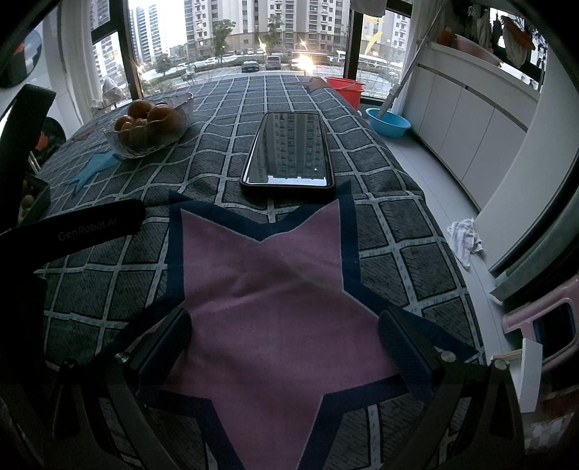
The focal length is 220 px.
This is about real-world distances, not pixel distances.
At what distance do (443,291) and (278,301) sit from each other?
0.334 ft

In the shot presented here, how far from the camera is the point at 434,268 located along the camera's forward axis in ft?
0.394

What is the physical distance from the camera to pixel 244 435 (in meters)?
0.076

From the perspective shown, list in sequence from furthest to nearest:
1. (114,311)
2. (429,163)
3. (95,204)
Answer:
(429,163) → (95,204) → (114,311)

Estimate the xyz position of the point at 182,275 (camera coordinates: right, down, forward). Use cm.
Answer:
(-6.3, 1.8, 12.7)

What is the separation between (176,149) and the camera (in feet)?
0.733

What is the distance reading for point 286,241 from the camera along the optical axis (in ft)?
0.455

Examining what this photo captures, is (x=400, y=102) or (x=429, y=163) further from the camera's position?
(x=400, y=102)

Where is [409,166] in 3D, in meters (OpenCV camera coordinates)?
(0.789, -0.502, 1.171)

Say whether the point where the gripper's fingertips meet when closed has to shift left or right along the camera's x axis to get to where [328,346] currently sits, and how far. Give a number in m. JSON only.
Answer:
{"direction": "right", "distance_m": 0.022}

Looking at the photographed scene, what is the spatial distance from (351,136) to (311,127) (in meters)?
0.048

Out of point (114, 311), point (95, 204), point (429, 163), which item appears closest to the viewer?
point (114, 311)

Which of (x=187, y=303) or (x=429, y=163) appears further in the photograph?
(x=429, y=163)

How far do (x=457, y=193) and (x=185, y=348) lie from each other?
1508 mm

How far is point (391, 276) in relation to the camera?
4.85 inches

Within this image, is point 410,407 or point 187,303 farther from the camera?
point 187,303

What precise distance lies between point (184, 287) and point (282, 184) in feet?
0.334

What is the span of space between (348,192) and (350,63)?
5.850 ft

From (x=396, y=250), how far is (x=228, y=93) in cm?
42.7

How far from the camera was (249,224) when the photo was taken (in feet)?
0.477

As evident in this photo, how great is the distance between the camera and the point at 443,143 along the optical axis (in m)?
1.086

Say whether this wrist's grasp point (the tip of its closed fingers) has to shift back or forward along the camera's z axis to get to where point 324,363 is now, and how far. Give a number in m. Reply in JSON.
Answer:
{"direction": "back", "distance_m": 0.032}

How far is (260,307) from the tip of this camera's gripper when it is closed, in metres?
0.020

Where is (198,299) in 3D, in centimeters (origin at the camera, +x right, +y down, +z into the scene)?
(-4.9, 3.0, 11.8)

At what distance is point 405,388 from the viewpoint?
83 mm

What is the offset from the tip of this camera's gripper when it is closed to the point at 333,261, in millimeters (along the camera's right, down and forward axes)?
(29, -27, 2)

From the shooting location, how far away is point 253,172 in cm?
17.7
